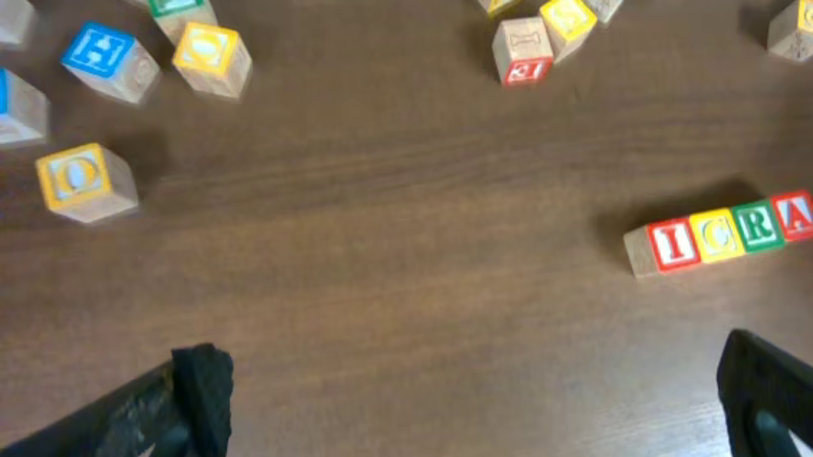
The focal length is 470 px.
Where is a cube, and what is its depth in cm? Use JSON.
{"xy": [211, 59], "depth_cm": 27.3}
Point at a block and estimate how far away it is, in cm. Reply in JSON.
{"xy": [84, 174], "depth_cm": 24.5}
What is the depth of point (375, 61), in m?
0.322
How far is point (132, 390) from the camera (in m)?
0.069
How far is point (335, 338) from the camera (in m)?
0.268
